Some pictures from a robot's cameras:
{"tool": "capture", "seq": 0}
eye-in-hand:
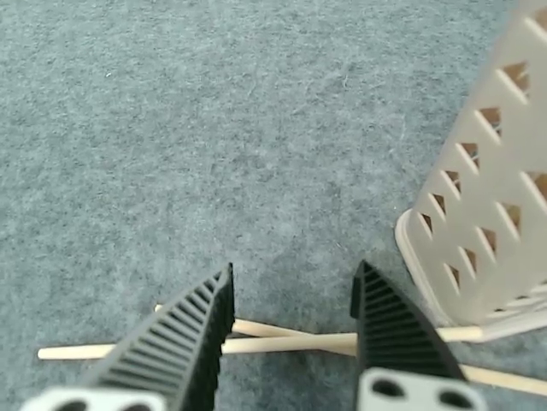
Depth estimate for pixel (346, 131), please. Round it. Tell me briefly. Somewhere near 9 inches.
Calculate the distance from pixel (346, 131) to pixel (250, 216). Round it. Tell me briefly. Close to 3 inches.
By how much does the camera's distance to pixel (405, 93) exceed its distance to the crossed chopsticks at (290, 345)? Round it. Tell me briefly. Pixel (405, 93) is 3 inches farther back.
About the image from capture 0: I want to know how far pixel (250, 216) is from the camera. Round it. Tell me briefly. Depth: 8 inches.
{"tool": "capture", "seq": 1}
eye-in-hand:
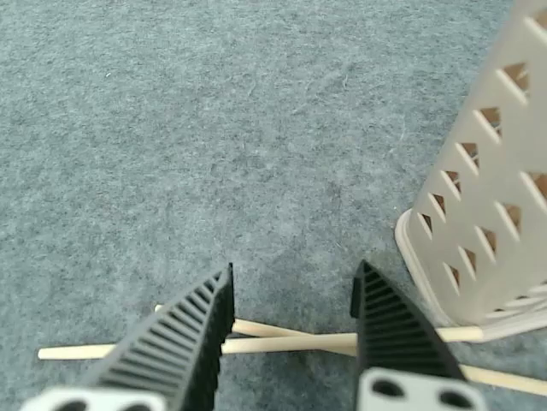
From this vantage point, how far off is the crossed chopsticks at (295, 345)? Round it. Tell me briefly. Close to 6 inches.
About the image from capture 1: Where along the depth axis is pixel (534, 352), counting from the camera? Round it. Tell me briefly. 6 inches from the camera.
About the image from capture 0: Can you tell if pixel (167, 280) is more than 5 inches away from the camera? yes
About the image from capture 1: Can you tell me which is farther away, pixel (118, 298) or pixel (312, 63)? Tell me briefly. pixel (312, 63)
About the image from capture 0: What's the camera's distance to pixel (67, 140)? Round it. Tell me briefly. The depth is 8 inches.
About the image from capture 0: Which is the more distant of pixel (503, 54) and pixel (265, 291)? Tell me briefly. Pixel (265, 291) lies farther out.
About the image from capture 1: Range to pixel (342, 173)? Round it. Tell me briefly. The camera is 8 inches from pixel (342, 173).
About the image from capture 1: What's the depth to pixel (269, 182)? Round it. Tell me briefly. About 8 inches.
